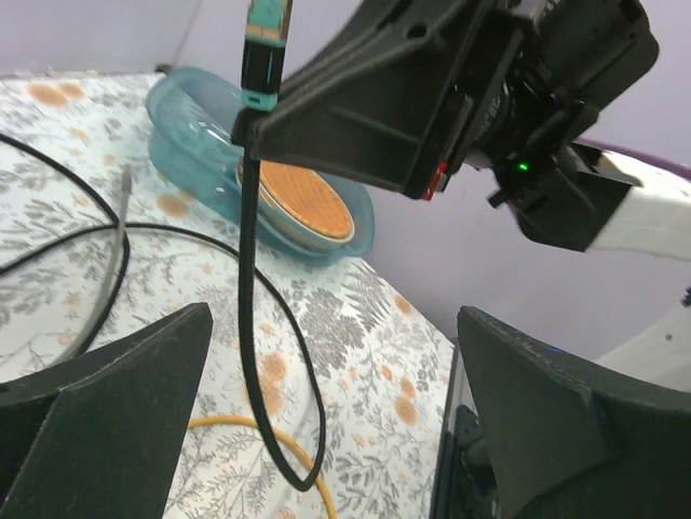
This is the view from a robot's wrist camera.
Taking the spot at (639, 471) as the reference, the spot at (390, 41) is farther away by 10.2 centimeters.
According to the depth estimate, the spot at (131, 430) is 9.4 centimeters from the camera.
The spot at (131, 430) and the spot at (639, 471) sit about 9.6 centimeters from each other.
